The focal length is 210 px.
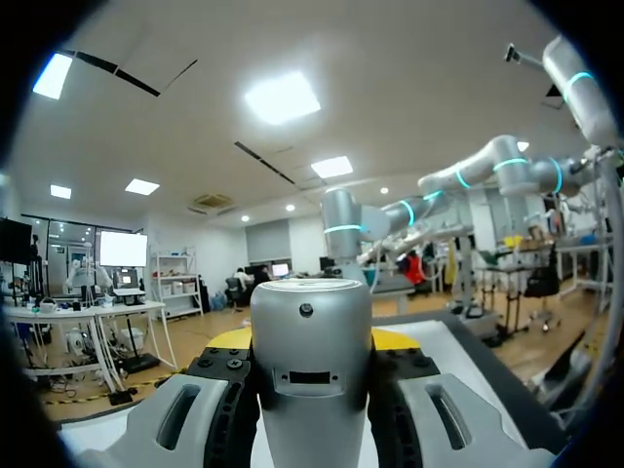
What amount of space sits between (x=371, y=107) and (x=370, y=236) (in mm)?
2078

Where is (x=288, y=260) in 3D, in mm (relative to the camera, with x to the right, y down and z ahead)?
(-783, 538, 5611)

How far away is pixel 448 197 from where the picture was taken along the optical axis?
71.4 cm

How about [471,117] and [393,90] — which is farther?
[471,117]

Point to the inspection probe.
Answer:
[309, 380]

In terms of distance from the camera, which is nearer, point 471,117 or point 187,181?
point 471,117

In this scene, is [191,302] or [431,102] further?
[191,302]

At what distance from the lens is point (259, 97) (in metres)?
1.553

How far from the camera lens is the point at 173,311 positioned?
366.5 centimetres

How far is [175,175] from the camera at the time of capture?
2687mm

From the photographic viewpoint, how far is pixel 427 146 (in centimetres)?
272.9

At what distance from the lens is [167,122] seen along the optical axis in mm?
1548

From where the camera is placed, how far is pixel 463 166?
1.796 ft

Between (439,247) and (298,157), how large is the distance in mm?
4129

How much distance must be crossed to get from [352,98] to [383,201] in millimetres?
3685

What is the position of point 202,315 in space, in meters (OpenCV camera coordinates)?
(-2.669, 1.733, 4.073)

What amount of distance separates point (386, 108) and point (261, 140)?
160.5 centimetres

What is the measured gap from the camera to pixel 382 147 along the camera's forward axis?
2.809 metres
